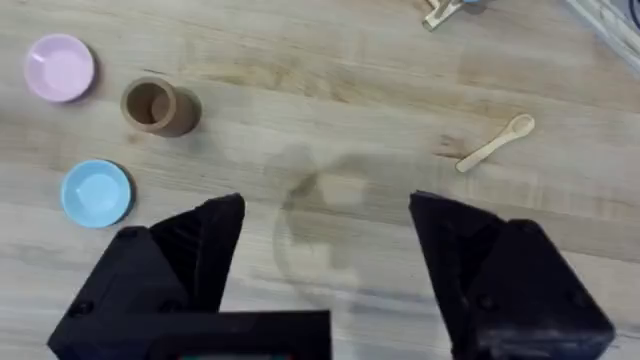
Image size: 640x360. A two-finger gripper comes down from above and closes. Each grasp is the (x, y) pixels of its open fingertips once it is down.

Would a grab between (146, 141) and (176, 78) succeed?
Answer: Yes

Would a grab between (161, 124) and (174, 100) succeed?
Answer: No

